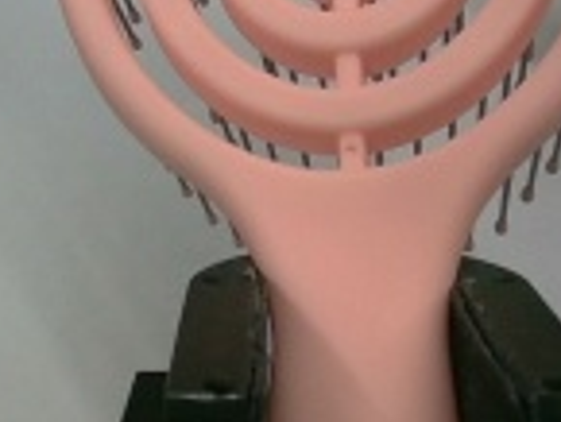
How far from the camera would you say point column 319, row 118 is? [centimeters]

In this image, the depth of point column 319, row 118 is roughly 8.2 centimeters.

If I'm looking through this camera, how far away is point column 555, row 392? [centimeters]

Along the camera's viewing axis, point column 555, row 392 is 6.8 centimeters out.

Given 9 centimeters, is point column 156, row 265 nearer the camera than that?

No

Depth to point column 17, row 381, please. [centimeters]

Point column 17, row 381 appears at a camera distance of 19.3 centimeters.

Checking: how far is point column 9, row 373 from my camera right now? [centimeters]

From the viewpoint of this photo, point column 9, row 373 is 19.4 centimeters away.

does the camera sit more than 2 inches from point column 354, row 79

Yes

